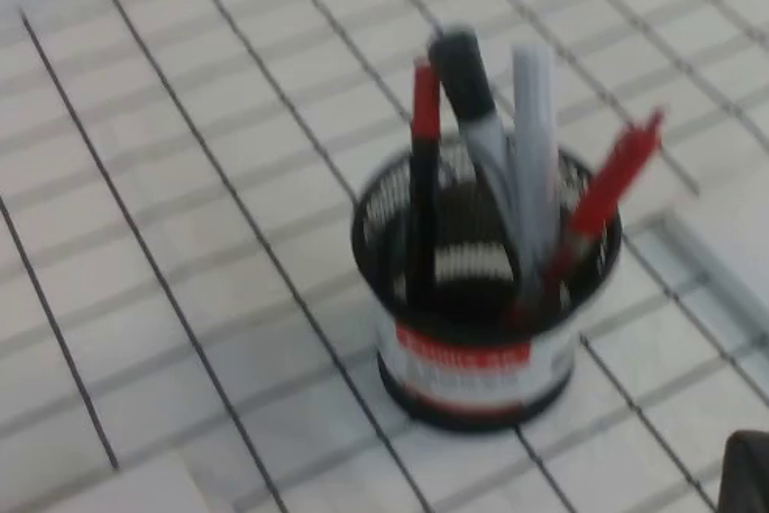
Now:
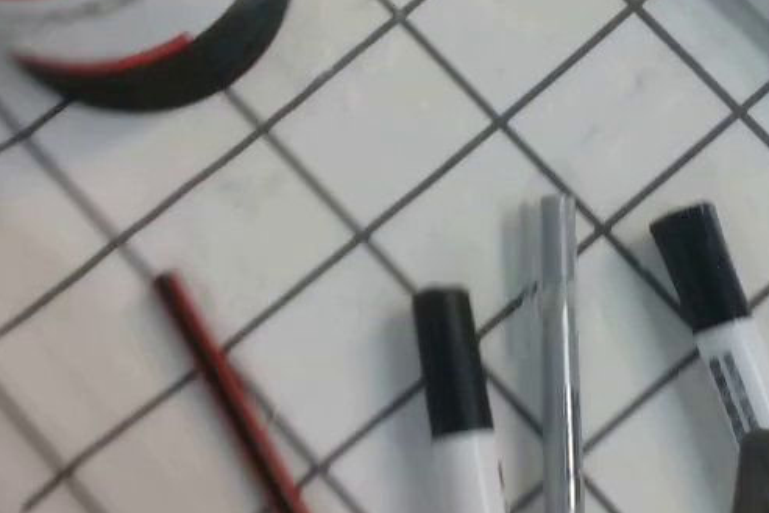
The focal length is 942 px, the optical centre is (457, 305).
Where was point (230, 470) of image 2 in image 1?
out of view
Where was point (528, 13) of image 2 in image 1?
[718, 420]
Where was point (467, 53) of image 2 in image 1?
[676, 438]
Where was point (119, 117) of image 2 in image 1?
[446, 436]
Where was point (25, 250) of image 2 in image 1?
[373, 510]
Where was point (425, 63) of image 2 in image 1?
[647, 438]
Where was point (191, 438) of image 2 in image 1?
out of view
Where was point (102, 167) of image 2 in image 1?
[430, 466]
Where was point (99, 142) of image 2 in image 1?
[431, 450]
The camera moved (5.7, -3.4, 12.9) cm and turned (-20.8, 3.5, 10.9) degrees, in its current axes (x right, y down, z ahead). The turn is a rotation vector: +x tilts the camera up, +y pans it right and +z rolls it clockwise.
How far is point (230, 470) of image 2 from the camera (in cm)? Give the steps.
Match in image 1: out of view, so can't triangulate
Depth ≈ 23.6 cm
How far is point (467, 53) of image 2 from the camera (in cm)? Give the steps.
Match in image 1: (676, 438)
Lens distortion: small
Without the rotation = (676, 438) rotated by (20.8, -3.5, -10.9) degrees = (608, 55)
Parallax in x = 608 − 467 = 141 px
Pixels from centre = 608 − 457 = 151 px
Depth = (focal length × move right − pixels from centre × move ahead) ÷ parallax = (942 × 5.7 − 151 × 12.9) ÷ 141 = (5369.4 − 1947.9) ÷ 141 = 3421.5 ÷ 141 = 24.3 cm
